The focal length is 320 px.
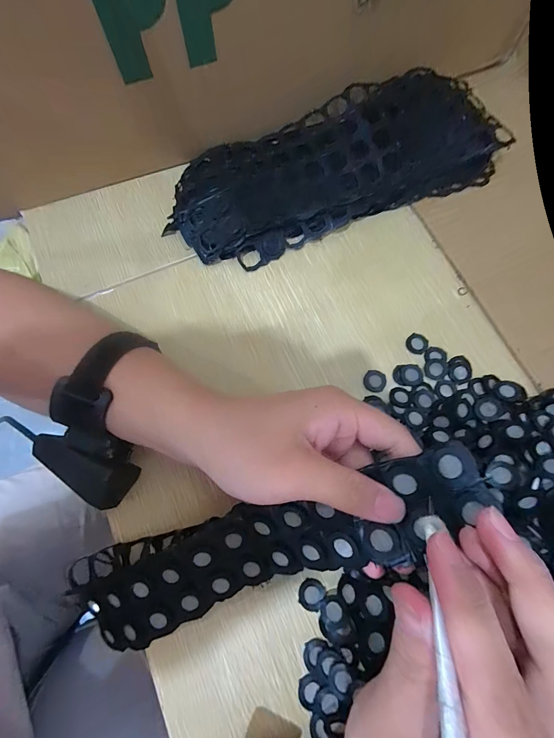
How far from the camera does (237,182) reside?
304 mm

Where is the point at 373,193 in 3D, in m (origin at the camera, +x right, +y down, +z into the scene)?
(0.093, -0.170, 0.311)

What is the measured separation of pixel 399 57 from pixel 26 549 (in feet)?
2.237

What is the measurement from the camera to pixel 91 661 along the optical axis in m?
0.347

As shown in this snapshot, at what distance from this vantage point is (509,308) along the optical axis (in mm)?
293

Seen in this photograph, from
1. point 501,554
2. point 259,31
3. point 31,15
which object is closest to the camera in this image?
point 501,554

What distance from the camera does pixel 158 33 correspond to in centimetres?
23.9

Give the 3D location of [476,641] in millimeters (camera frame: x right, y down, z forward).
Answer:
(64, 88, 104)

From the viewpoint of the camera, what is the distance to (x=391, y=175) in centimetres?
31.0

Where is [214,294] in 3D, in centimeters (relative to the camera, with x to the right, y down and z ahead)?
(-5.8, -6.9, 29.9)

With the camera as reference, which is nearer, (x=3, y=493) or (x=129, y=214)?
(x=129, y=214)

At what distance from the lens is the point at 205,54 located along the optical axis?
0.271 m

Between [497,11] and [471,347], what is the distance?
0.359 meters

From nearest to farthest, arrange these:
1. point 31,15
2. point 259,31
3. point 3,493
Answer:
1. point 31,15
2. point 259,31
3. point 3,493

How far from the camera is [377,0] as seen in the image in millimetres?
277

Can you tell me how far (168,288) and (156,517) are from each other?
0.640ft

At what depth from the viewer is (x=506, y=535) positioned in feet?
0.402

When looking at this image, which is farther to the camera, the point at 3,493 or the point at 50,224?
the point at 3,493

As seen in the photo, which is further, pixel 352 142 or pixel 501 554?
pixel 352 142

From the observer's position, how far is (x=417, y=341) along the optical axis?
11.06 inches

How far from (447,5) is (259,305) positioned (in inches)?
13.49

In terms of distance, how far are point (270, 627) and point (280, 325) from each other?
225 millimetres

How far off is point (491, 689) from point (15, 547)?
18.20 inches
